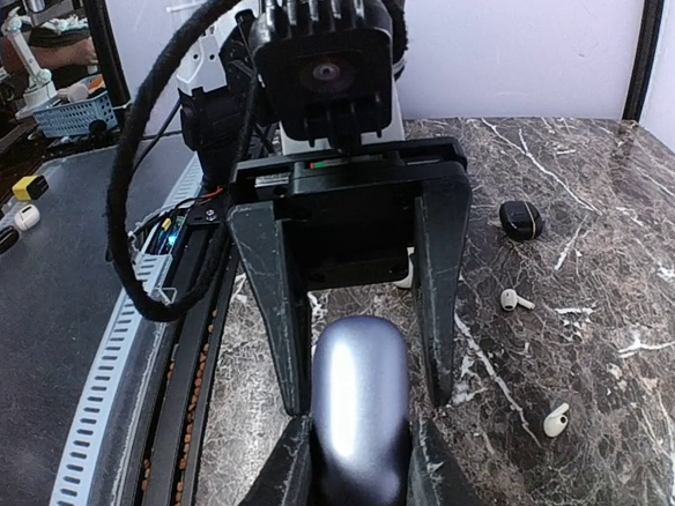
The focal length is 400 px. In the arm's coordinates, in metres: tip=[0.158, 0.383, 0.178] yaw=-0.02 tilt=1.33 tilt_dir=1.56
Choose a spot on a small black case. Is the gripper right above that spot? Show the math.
Small black case: at (520, 220)
Where the gripper would land: (360, 436)
Offset right in the image ≈ 0.163 m
Offset up in the image ≈ 0.274 m
Image right, in the arm's axes = (cos(yaw), sin(yaw)) = (cos(-0.02), sin(-0.02)) = (1.000, -0.020)
Image up, in the arm's axes = (-sin(yaw), cos(yaw)) = (0.020, 1.000)
Move = offset right × image right + offset up × image up = 0.163 × (1.000, -0.020) + 0.274 × (0.020, 1.000) = (0.168, 0.271) m
Target = tip + move = (0.158, 0.383) + (0.168, 0.271) = (0.326, 0.654) m
Length of the move = √(0.168² + 0.271²) = 0.319 m
Lined up (within 0.02 m)? 0.319 ≥ 0.02, so no
